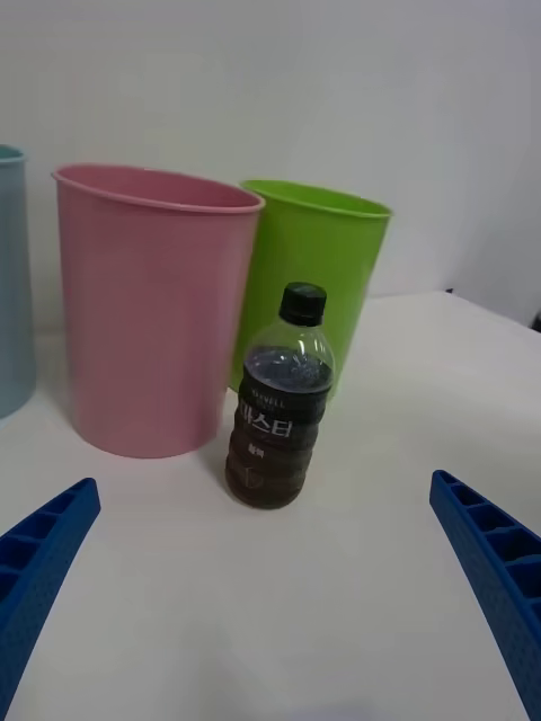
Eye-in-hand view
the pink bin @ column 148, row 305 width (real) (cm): 14
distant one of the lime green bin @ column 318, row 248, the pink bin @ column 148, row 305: lime green bin
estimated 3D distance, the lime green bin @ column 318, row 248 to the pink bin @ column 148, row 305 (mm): 175
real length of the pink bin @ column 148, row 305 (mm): 263
